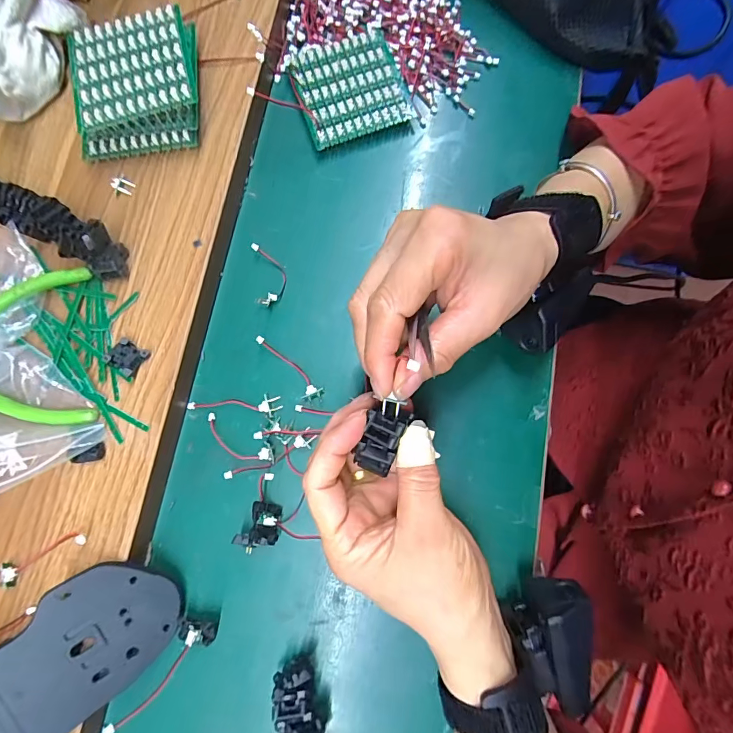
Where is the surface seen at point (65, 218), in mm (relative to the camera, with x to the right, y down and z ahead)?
(-192, -94, 266)

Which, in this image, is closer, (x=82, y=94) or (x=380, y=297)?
(x=380, y=297)

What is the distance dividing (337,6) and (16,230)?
12.01 inches

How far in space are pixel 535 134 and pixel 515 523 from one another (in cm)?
29.6

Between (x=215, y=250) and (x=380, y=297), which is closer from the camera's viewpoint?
(x=380, y=297)

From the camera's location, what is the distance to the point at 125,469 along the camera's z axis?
267mm

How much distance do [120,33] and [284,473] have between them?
0.328m

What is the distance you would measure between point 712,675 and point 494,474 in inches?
5.37

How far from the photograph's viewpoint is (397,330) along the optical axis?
181mm

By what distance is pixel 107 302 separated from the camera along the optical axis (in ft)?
0.938

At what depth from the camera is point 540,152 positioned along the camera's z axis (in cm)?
32.7

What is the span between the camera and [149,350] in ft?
0.920

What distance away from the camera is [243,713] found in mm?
263

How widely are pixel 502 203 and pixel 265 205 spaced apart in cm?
17.9

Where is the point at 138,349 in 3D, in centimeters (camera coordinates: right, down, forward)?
(-15.3, -1.2, 27.8)

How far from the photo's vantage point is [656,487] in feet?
0.868

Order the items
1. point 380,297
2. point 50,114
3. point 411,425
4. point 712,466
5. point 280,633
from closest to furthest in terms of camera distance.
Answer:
point 380,297 → point 411,425 → point 712,466 → point 280,633 → point 50,114

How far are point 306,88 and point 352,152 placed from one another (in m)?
0.062

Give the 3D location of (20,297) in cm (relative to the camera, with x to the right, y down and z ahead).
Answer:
(-22.9, -4.6, 27.6)

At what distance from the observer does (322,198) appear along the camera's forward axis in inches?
12.81

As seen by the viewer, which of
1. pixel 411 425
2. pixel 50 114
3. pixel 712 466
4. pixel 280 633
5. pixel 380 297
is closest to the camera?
pixel 380 297

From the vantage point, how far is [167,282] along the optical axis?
28.9 centimetres

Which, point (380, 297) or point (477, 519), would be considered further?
point (477, 519)
